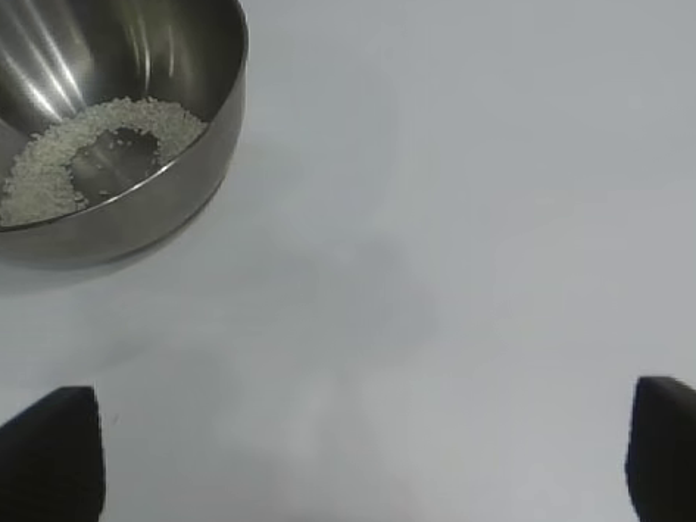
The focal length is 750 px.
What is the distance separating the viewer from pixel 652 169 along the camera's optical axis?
442 millimetres

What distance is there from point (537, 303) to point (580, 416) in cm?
6.4

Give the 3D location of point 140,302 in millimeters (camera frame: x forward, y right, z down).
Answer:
(405, -111, 22)

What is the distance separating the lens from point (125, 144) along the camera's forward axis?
0.471 metres

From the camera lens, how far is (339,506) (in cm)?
33.5

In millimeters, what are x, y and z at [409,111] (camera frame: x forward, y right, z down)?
(483, 40, -97)

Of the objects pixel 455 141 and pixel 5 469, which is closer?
pixel 5 469

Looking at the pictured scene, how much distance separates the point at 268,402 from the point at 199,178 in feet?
0.379

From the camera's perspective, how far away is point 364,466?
1.130 feet

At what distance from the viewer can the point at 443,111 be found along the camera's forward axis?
48.1 cm

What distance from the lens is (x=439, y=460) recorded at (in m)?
0.345

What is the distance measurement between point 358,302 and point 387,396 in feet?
0.185

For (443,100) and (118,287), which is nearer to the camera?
(118,287)

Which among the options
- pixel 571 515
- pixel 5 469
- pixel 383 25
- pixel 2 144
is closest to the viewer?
pixel 5 469

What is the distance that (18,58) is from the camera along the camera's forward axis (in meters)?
0.461

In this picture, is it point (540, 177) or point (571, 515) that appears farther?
point (540, 177)

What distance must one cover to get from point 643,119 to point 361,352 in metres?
0.237

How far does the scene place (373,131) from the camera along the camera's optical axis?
47.4 centimetres

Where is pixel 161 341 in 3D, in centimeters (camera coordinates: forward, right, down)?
(38.9, -9.6, 4.1)

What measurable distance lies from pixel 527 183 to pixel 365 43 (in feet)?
0.541

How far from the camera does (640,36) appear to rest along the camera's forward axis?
1.690 ft

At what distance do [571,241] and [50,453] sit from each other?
35.2 centimetres

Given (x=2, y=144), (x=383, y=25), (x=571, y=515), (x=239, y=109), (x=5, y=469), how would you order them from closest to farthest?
(x=5, y=469) → (x=571, y=515) → (x=239, y=109) → (x=2, y=144) → (x=383, y=25)
